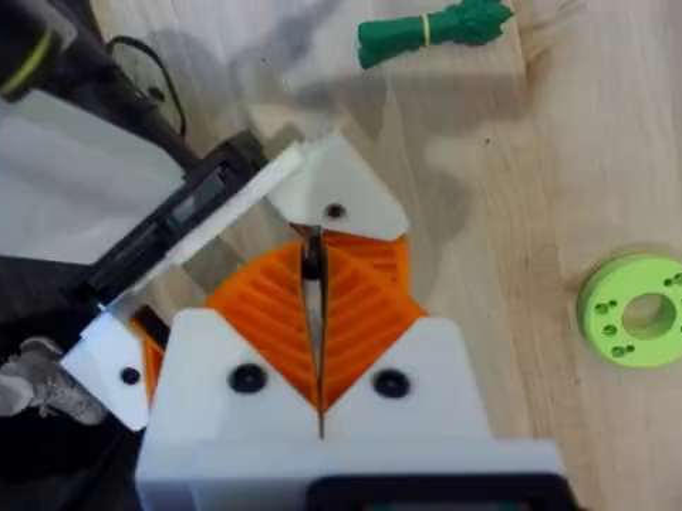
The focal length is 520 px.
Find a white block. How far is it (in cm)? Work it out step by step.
Position in the image: (334, 199)
Edges: (313, 226), (376, 175)
Span in the image = sqrt((376 - 313)^2 + (226 - 175)^2) = 81 px
Physical span ≈ 3.5 cm
Depth = focal length * physical span / span in the image = 520 * 3.5 / 81 = 22.5 cm
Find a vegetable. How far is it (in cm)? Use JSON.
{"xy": [434, 26], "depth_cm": 34.0}
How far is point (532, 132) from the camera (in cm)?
37.6
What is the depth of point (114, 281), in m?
0.228
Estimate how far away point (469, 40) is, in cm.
35.1
